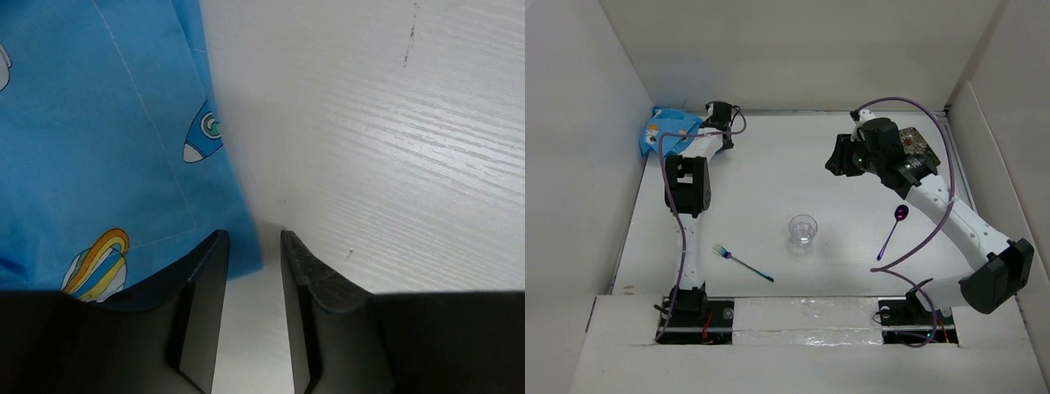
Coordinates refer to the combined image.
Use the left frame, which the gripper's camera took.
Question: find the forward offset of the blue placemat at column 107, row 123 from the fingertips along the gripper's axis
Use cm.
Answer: That'd be 3.6 centimeters.

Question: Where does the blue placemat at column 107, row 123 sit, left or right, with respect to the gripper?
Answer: Pretty sure it's left.

